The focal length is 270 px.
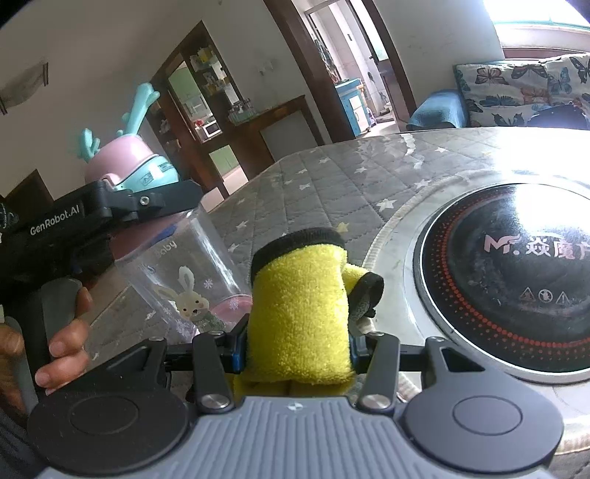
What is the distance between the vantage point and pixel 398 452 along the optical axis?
3.8cm

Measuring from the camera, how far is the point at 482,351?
0.488 ft

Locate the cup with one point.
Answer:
[184,273]

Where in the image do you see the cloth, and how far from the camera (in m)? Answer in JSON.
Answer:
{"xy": [299, 313], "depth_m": 0.094}

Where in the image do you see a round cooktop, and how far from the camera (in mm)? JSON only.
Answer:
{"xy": [516, 276], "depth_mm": 176}

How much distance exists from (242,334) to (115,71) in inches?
197.74

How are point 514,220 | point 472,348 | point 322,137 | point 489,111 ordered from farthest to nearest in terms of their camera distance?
point 322,137 > point 489,111 > point 514,220 > point 472,348

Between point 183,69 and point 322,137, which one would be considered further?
point 183,69

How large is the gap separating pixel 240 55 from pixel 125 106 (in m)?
2.329

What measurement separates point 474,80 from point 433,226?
175.2 centimetres

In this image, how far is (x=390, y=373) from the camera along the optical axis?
6.7 cm

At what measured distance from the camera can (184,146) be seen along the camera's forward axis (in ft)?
13.918

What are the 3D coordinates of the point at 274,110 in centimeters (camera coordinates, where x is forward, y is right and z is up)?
(215.8, -16.7, 125.0)

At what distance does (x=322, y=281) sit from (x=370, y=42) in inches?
131.04

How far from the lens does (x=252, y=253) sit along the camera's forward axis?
39.6 cm

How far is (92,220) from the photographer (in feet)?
0.423

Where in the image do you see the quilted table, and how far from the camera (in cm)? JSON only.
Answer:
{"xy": [332, 184], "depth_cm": 48.2}

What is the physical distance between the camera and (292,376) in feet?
0.272

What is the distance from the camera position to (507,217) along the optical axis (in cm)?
23.0

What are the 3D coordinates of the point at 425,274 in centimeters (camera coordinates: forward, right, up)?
(23.1, 11.8, -1.7)

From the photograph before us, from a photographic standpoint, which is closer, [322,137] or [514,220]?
[514,220]
